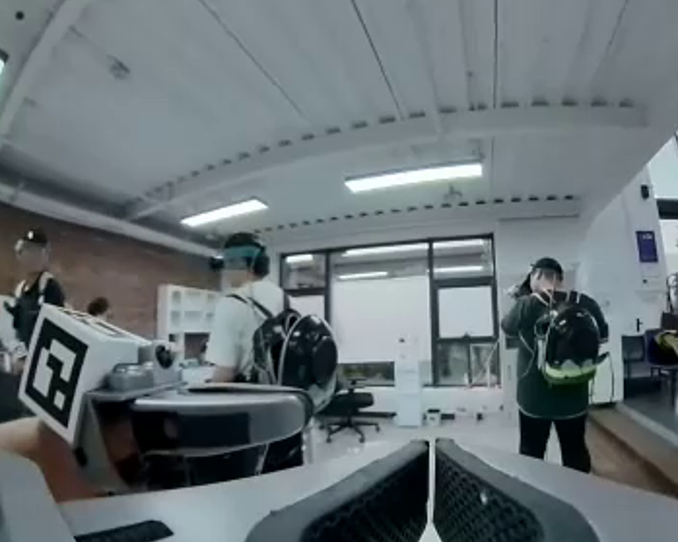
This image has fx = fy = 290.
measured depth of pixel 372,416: 151.0 in.
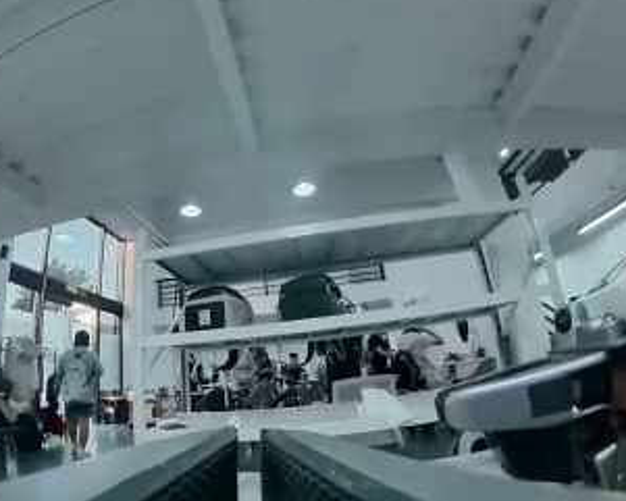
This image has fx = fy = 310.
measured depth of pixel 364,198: 264.7 in.
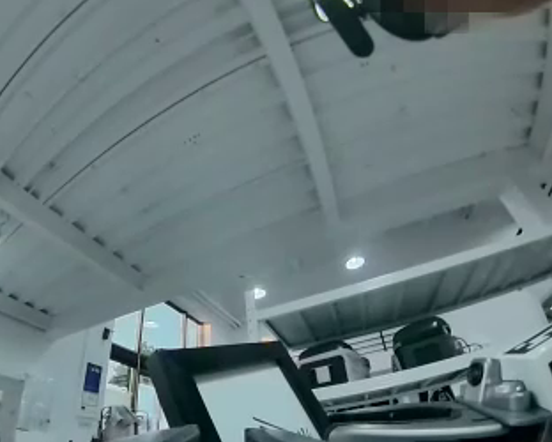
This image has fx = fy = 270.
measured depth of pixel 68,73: 48.9 in.
